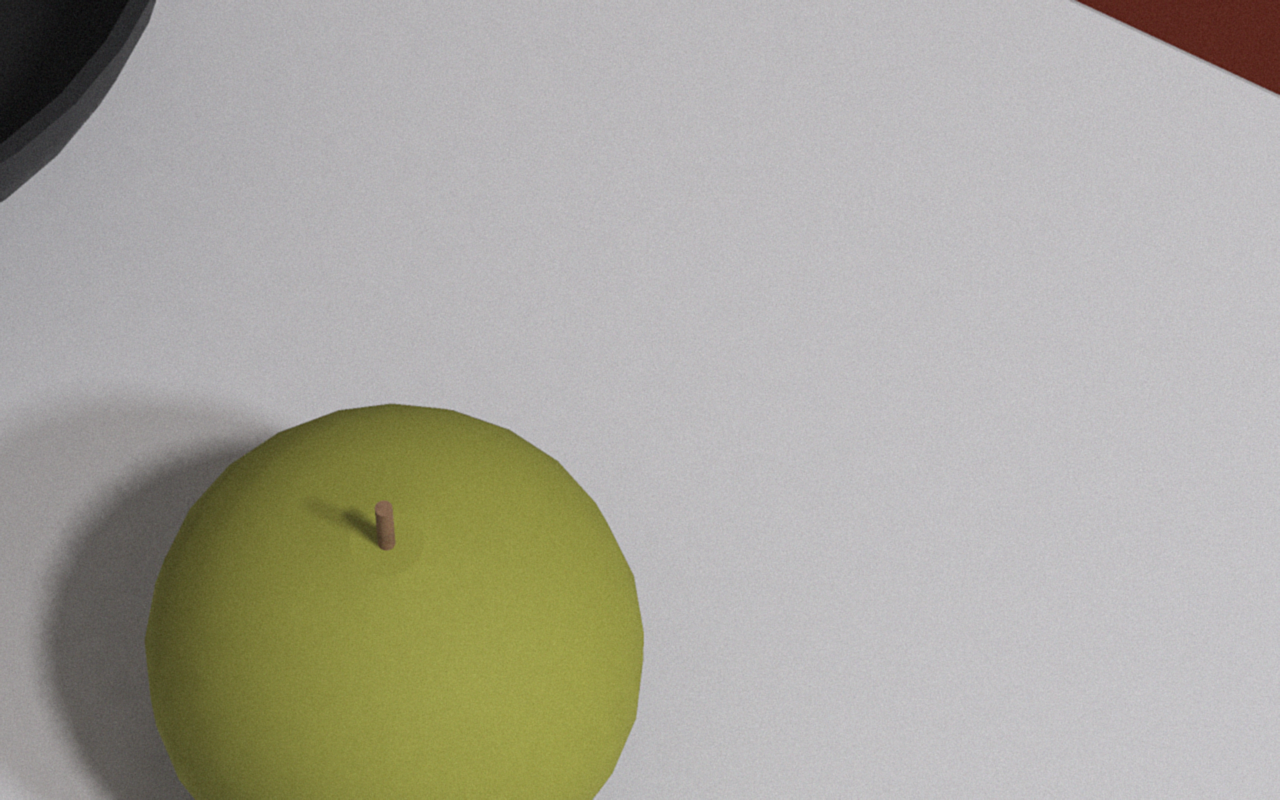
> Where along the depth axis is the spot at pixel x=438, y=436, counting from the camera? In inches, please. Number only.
23.6
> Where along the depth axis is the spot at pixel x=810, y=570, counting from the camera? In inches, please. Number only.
26.0
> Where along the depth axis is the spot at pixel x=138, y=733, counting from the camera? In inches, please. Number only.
25.4
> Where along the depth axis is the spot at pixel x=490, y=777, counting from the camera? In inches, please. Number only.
23.0
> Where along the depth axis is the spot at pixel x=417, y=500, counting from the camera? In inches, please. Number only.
23.2
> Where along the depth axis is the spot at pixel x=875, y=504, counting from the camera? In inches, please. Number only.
26.2
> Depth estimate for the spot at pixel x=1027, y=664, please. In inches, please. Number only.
25.7
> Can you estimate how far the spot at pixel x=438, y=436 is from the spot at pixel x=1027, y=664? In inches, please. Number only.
4.3
